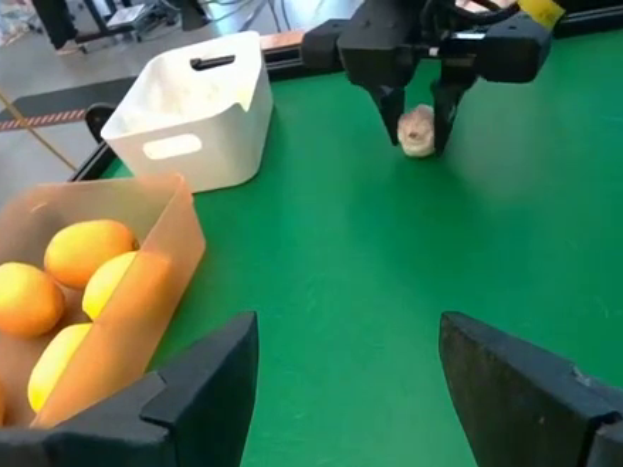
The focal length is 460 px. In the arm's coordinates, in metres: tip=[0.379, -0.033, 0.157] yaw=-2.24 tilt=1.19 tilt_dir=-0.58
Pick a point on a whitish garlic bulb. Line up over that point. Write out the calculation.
Whitish garlic bulb: pixel (416, 121)
Where the gripper would land: below the image
Gap right in the image ≈ 0.059 m
Gap up in the image ≈ 0.306 m
Image right, in the arm's axes = (cos(yaw), sin(yaw)) = (cos(-2.24), sin(-2.24)) = (-0.620, -0.784)
Image up, in the arm's axes = (-sin(yaw), cos(yaw)) = (0.784, -0.620)
Move = gap right × image right + gap up × image up = 0.059 × (-0.620, -0.784) + 0.306 × (0.784, -0.620) = (0.203, -0.236) m
New position = tip + move = (0.379, -0.033) + (0.203, -0.236) = (0.582, -0.269) m
Length of the move = √(0.203² + (-0.236)²) = 0.311 m
Lined up to begin with (within 0.02 m)? 0.311 ≥ 0.02, so no
